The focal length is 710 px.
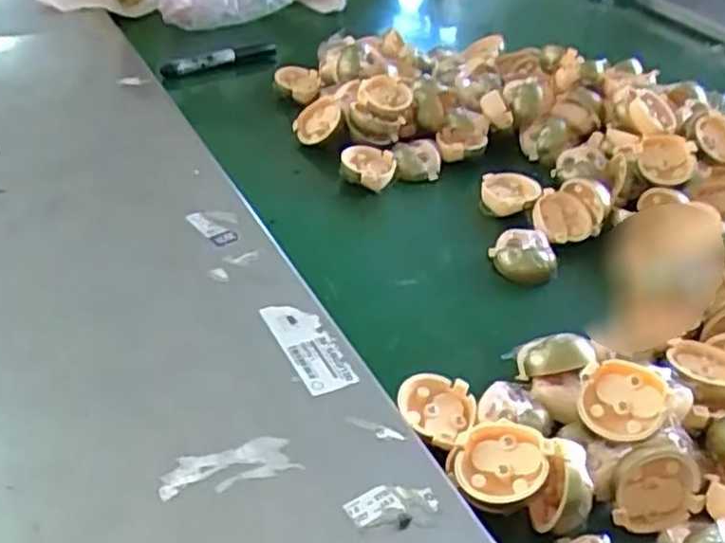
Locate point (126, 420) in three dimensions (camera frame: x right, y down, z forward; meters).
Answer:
(-0.127, 0.080, 0.383)

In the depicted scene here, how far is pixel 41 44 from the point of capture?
0.827m

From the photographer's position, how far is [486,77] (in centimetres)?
75.3

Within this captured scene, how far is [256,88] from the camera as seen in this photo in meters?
0.881

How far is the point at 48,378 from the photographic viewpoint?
0.398m

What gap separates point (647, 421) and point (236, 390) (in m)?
0.233

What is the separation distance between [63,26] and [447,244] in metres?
0.524

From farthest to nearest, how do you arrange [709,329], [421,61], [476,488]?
[421,61] → [709,329] → [476,488]

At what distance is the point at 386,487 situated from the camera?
1.205ft

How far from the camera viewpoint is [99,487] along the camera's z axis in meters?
0.350

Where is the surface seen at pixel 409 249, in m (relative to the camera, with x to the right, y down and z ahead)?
(0.038, -0.018, 0.575)

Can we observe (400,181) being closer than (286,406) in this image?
No

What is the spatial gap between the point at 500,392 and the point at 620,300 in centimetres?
18.9

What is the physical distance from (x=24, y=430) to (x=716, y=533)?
1.168 feet

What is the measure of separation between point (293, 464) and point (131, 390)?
0.337ft

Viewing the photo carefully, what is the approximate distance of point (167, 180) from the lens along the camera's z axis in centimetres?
56.2

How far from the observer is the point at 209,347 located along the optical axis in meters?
0.430

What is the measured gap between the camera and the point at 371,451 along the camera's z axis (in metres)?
0.385

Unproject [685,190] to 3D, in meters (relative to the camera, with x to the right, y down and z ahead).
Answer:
(0.279, -0.070, 0.622)

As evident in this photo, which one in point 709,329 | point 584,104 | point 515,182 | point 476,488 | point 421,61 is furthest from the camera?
point 421,61

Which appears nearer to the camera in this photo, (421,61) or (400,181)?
(400,181)

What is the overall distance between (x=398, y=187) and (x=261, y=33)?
339mm
